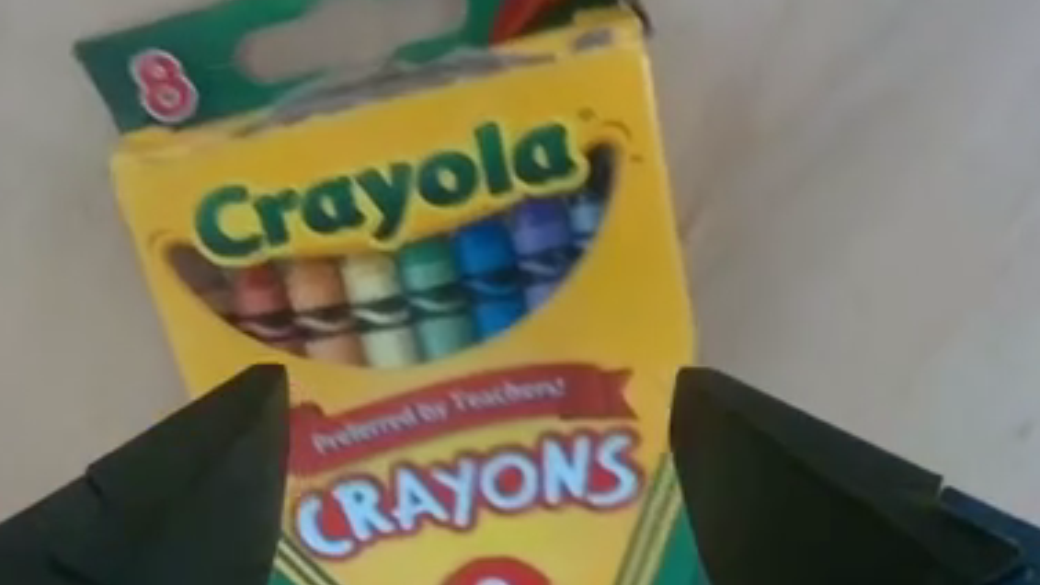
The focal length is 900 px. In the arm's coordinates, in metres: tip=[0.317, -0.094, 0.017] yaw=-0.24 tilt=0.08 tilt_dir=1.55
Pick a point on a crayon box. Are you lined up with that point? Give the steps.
Crayon box: pixel (417, 324)
Going straight down, the gripper lands at: (479, 403)
Gap right in the picture ≈ -0.007 m
Gap up in the picture ≈ 0.009 m
Picture right, in the arm's axes = (cos(yaw), sin(yaw)) = (cos(-0.24), sin(-0.24)) = (0.971, -0.238)
Picture up, in the arm's axes = (-sin(yaw), cos(yaw)) = (0.238, 0.971)
Move = gap right * picture right + gap up * picture up = -0.007 * (0.971, -0.238) + 0.009 * (0.238, 0.971) = (-0.005, 0.010) m
Goal = tip + move = (0.317, -0.094) + (-0.005, 0.010) = (0.312, -0.084) m
Length of the move = sqrt((-0.005)^2 + 0.010^2) = 0.011 m
Lined up (within 0.02 m)? 0.011 < 0.02, so yes
